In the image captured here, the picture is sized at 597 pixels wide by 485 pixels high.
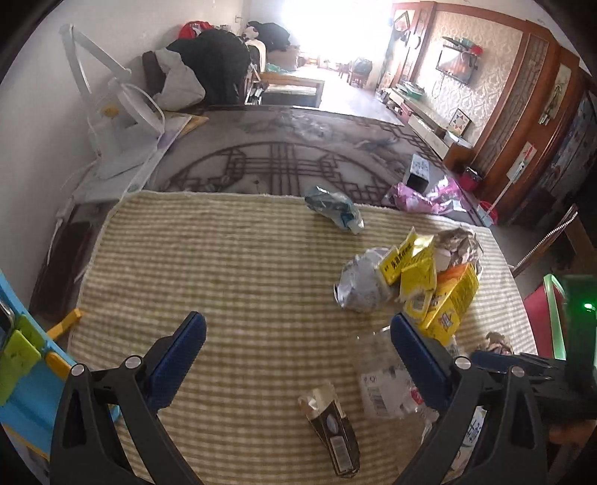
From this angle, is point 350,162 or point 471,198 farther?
point 471,198

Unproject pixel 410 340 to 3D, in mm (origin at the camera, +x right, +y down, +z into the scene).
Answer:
(50, 40, 89)

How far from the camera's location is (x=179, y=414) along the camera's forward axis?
0.15 meters

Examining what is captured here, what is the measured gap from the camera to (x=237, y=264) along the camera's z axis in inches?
10.18

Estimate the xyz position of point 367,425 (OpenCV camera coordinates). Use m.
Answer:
(0.068, 0.172, 0.173)

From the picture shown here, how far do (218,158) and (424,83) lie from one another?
12.774ft

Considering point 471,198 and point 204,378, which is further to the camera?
point 471,198

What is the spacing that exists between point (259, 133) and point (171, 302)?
0.39m

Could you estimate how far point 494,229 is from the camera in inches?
65.17

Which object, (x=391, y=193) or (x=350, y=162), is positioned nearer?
(x=391, y=193)

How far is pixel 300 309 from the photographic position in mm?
239

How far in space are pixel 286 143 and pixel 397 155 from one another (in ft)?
0.90

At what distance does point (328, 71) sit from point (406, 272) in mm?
5942

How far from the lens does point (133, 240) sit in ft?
0.83

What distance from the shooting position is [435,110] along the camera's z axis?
2.42 m

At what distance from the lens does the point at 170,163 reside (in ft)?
1.17

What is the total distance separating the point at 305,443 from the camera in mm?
158

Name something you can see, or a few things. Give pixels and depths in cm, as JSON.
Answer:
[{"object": "small dark carton", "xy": [332, 429], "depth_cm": 14.0}, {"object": "yellow boxes", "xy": [429, 272], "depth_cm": 21.9}, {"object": "silver foil bag", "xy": [358, 284], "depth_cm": 21.3}, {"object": "blue-green wrapper", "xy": [332, 209], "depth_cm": 29.4}, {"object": "white desk lamp", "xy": [140, 110], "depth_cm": 30.1}, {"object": "striped mat", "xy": [224, 284], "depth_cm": 24.2}]
